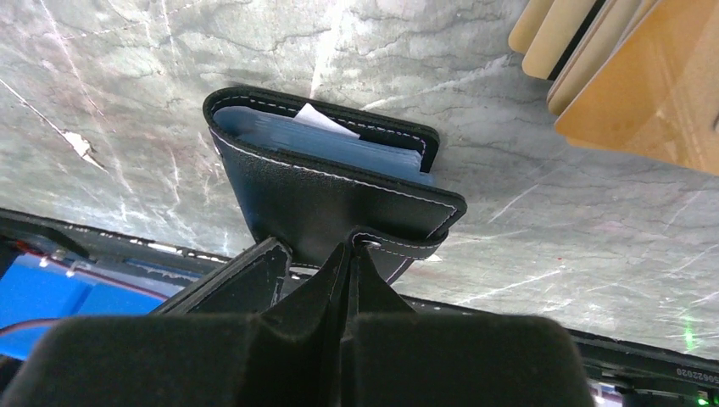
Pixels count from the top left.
- the surface at (149, 121) distance from lens: 139 millimeters
- the surface at (211, 287) distance from lens: 166 millimeters
- the surface at (207, 45) distance from lens: 99 millimeters
- the surface at (245, 39) distance from lens: 95 millimeters
- the surface at (277, 142) distance from lens: 113 millimeters
